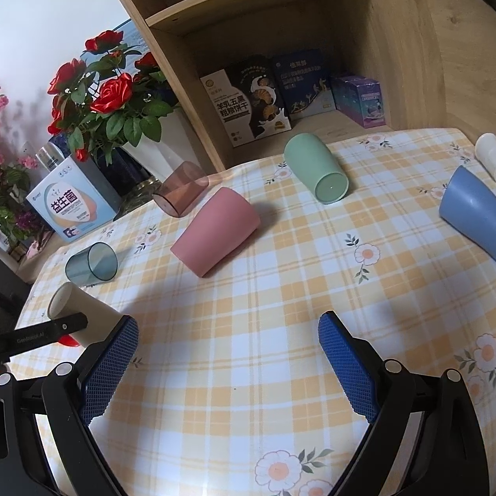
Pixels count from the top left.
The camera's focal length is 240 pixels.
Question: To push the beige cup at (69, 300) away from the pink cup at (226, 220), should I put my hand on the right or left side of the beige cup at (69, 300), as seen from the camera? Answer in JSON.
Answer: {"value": "right"}

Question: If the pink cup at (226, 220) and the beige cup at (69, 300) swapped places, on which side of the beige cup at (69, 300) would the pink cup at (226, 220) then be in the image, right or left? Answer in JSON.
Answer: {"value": "left"}

